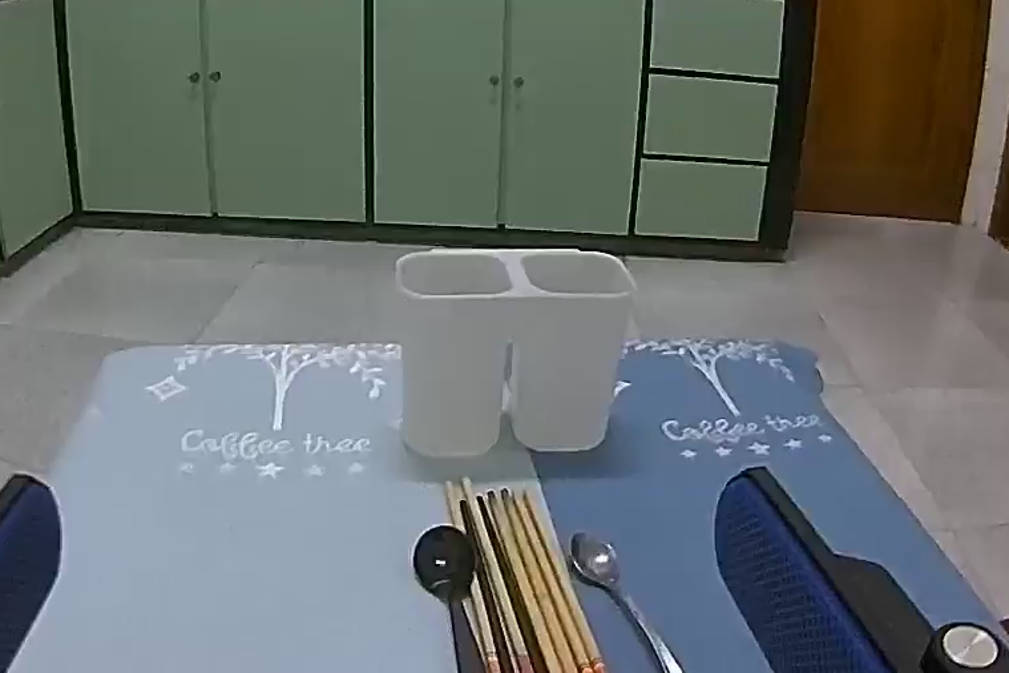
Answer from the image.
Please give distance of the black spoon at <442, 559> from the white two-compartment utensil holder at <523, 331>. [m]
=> 0.15m
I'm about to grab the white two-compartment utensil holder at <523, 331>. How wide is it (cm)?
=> 14cm
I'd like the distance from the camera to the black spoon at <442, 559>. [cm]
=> 42cm
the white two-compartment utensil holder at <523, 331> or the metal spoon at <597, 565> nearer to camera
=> The metal spoon
